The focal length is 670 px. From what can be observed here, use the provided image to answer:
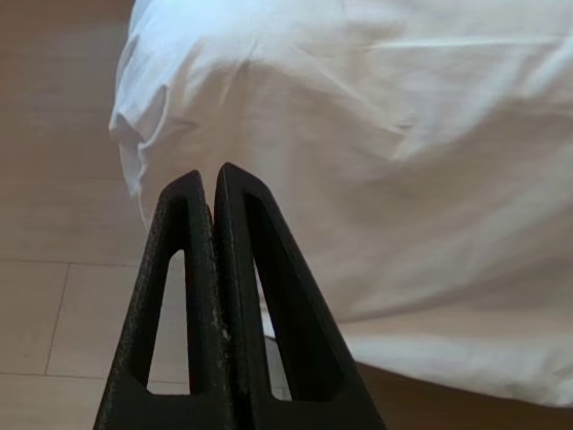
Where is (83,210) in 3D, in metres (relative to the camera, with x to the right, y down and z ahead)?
(-0.327, -0.008, 1.039)

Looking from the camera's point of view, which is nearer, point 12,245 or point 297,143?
point 297,143

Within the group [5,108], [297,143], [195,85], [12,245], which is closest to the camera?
[195,85]

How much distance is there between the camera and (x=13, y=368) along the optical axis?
0.82 meters

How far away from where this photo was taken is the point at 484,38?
44.0cm

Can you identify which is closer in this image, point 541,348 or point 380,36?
point 380,36

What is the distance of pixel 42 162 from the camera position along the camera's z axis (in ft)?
3.65

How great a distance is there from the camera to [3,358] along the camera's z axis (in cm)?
83.2

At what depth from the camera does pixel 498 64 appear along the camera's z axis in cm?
43.9

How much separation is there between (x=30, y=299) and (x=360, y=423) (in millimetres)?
906

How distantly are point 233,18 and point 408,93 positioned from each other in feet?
0.39

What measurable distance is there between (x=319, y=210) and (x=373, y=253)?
0.182 feet

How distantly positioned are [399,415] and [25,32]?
110.7cm

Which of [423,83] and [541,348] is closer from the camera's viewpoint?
[423,83]

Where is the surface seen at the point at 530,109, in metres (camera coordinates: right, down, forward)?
(0.145, -0.065, 0.445)

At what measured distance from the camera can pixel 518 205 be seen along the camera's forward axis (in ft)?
1.58

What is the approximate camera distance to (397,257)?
50.1 cm

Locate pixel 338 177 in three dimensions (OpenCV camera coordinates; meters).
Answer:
(0.032, -0.025, 0.459)

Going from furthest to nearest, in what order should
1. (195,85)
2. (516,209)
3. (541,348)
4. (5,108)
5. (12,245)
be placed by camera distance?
(5,108), (12,245), (541,348), (516,209), (195,85)

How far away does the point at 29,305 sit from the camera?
896mm

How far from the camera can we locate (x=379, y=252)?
498mm

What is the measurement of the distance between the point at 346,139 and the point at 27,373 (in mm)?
588
